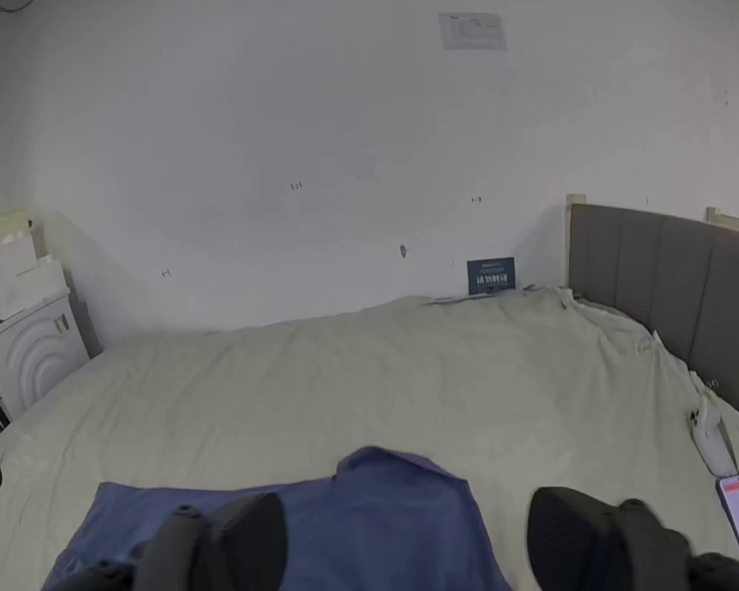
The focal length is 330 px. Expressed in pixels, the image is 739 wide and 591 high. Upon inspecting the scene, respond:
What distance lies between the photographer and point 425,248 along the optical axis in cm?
114.7

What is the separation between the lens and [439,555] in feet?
0.905

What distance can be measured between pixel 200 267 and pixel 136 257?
14.07 inches

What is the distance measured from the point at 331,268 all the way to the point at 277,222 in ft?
0.856

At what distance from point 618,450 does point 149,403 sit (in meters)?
0.988

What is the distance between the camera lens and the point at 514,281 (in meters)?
1.146

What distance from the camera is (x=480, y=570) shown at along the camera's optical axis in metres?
0.245

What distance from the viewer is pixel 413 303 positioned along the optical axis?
1111mm

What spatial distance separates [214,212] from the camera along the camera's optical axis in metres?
1.166

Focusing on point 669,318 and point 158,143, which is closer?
point 669,318

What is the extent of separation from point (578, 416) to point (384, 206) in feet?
2.937

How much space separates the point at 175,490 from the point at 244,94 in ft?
3.954

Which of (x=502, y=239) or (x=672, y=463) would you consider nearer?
(x=672, y=463)

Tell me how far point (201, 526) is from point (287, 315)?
1216 mm

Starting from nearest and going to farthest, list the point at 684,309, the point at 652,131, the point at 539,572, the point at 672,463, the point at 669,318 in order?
the point at 539,572, the point at 672,463, the point at 684,309, the point at 669,318, the point at 652,131

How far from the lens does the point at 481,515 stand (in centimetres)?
31.4

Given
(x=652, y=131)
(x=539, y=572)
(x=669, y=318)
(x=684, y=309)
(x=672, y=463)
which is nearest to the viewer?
(x=539, y=572)

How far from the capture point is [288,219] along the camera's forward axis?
1.157m

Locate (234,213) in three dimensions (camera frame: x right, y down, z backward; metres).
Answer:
(-0.498, -0.311, -1.163)

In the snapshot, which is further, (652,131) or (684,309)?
(652,131)

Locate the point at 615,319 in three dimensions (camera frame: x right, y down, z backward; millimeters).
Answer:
(578, 39, -642)

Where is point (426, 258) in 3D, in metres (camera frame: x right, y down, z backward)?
(0.197, -0.133, -1.157)

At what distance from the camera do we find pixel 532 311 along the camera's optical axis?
838 millimetres
